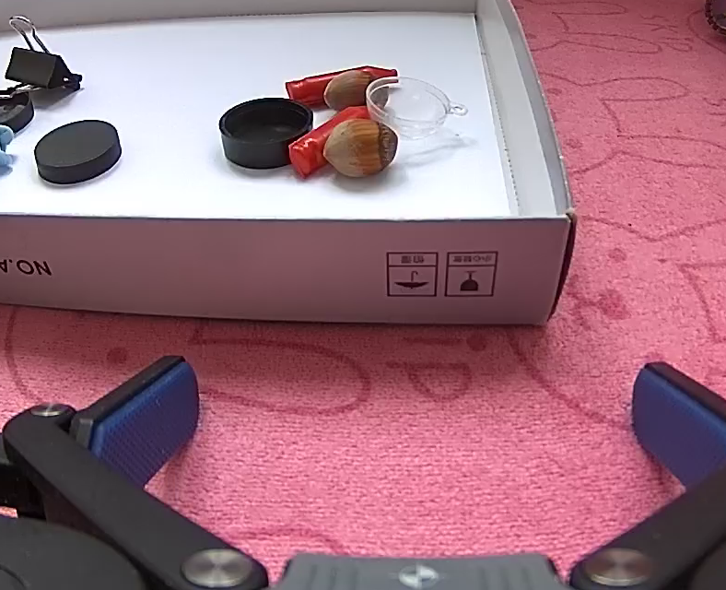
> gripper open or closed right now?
The gripper is open, with its two blue pads well apart.
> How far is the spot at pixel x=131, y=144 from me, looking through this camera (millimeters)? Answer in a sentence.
The spot at pixel x=131, y=144 lies at roughly 248 millimeters from the camera.
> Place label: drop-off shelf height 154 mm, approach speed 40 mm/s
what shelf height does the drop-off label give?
154 mm
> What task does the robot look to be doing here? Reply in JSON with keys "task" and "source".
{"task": "picking up small items", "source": "white cardboard box"}
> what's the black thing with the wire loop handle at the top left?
It's a binder clip.
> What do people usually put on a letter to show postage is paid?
A stamp
